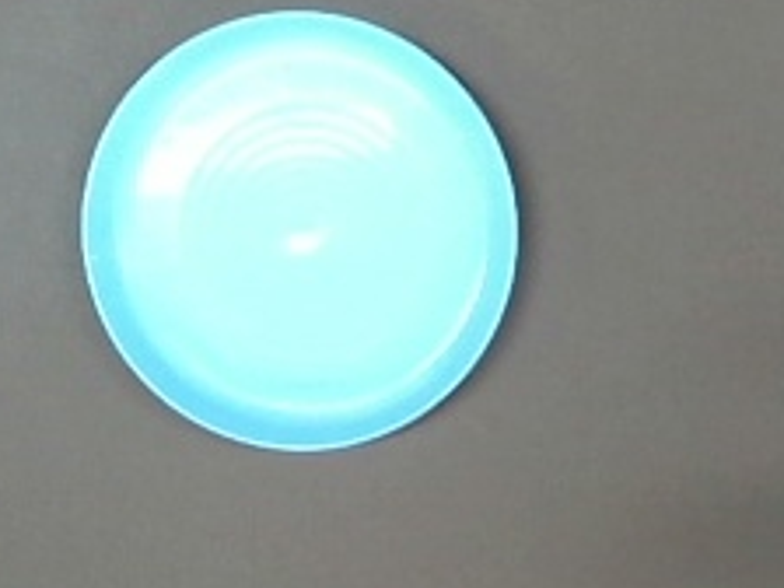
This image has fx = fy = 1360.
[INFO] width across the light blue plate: 19 centimetres
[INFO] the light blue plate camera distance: 58 centimetres
